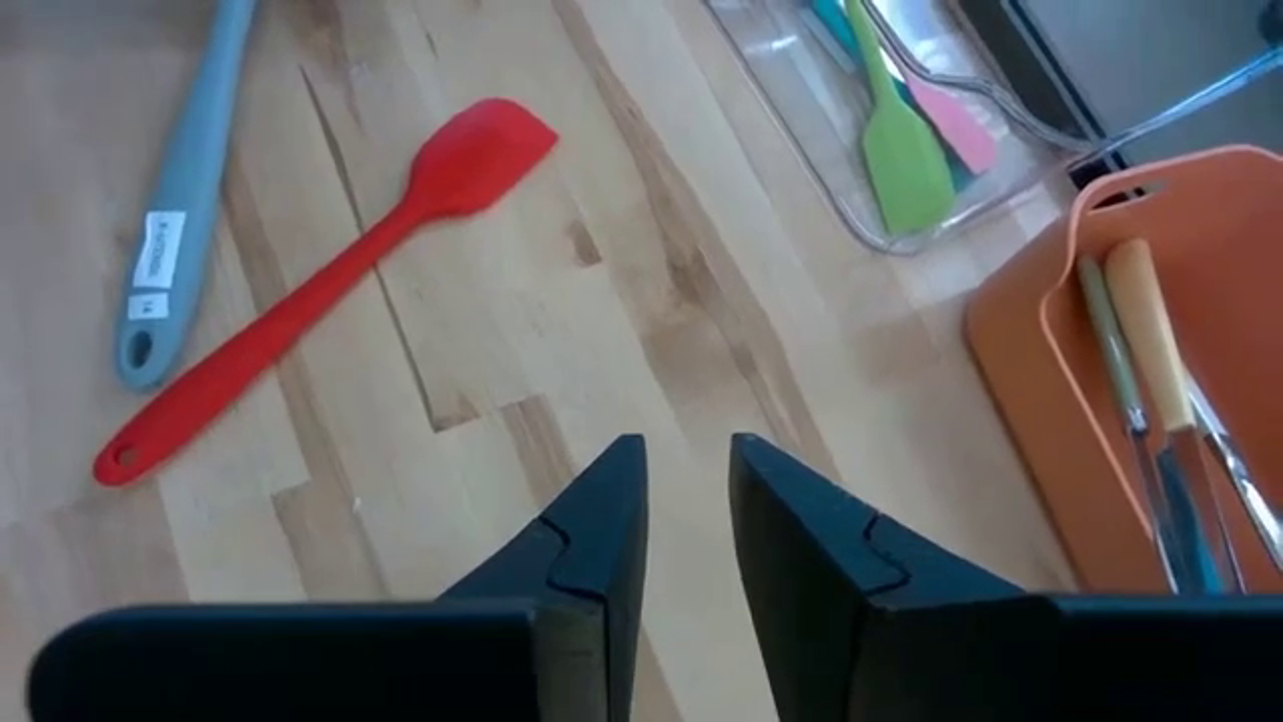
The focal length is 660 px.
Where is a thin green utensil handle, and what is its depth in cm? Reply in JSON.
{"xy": [1107, 327], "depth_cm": 29.8}
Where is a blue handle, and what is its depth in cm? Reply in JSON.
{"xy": [167, 269], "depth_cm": 22.0}
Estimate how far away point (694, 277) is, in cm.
28.3
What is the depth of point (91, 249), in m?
0.230
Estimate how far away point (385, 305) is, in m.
0.249
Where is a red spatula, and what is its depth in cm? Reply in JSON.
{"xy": [488, 147], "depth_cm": 27.5}
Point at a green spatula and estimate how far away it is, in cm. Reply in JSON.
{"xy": [907, 161], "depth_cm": 31.6}
